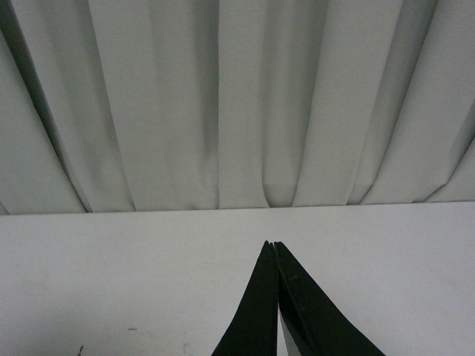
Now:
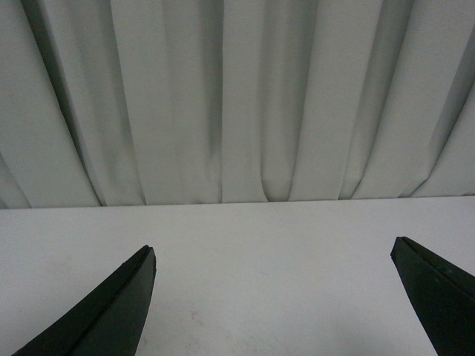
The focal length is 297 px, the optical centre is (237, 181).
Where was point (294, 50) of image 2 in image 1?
[302, 37]
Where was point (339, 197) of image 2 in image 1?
[348, 202]
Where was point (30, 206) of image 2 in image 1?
[8, 212]
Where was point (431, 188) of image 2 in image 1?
[449, 193]
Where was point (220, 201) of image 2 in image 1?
[217, 207]
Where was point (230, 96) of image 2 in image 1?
[227, 91]
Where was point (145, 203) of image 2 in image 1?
[134, 209]
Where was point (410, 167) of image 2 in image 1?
[428, 171]
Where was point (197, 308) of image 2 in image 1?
[189, 337]
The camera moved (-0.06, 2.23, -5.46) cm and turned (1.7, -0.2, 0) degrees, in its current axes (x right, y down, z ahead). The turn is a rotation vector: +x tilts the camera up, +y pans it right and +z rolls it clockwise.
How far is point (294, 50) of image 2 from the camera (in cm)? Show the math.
Same point in image 1: (302, 37)
Lens distortion: small
Without the rotation = (302, 37) rotated by (-1.7, 0.2, 0) degrees = (302, 48)
Shift in x = 302 - 294 = 8 px, too small to triangulate
Depth by eye ≈ 41.5 cm
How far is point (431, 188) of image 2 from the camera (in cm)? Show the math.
Same point in image 1: (449, 193)
Lens distortion: small
Without the rotation = (449, 193) rotated by (-1.7, 0.2, 0) degrees = (451, 202)
Shift in x = 451 - 431 = 20 px
Pixels from centre = 451 - 237 = 214 px
Depth = (focal length · move right - pixels from centre · move ahead) / shift = (297 · (-0.06) - 214 · (-5.46)) / 20 = (-17.82 - (-1168.44)) / 20 = 1150.62 / 20 = 57.5 cm
